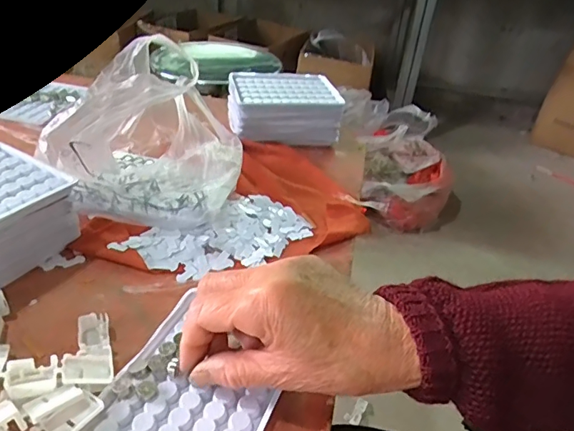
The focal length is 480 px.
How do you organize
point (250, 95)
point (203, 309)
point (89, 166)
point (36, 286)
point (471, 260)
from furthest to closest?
point (471, 260)
point (250, 95)
point (89, 166)
point (36, 286)
point (203, 309)

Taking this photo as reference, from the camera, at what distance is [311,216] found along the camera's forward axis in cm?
46.0

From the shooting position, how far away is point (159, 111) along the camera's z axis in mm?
503

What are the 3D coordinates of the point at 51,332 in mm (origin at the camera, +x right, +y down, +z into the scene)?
(-155, 77, 313)

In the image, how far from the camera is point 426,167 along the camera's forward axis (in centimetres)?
141.3

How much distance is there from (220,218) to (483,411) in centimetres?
26.6

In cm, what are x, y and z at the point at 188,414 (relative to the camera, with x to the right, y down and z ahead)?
(-5.6, 11.4, 27.2)

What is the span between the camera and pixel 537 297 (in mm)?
286

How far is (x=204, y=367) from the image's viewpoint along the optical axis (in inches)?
10.79

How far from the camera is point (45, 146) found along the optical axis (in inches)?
15.28

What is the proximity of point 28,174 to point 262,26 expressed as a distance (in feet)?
6.359

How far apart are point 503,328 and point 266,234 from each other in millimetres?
220

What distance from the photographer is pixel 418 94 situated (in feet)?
6.913

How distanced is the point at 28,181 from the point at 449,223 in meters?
1.276

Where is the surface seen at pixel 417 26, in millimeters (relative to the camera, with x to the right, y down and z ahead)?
(478, -692, 1743)

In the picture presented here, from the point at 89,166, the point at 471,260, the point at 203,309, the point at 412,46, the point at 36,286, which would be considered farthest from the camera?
the point at 412,46

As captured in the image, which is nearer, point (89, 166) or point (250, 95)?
point (89, 166)

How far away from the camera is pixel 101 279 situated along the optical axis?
0.360 metres

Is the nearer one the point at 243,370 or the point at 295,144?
the point at 243,370

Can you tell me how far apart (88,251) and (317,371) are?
0.735ft

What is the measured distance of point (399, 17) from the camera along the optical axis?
218.1 cm

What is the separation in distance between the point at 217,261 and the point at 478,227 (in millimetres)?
1211

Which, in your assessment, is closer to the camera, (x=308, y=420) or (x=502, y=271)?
(x=308, y=420)
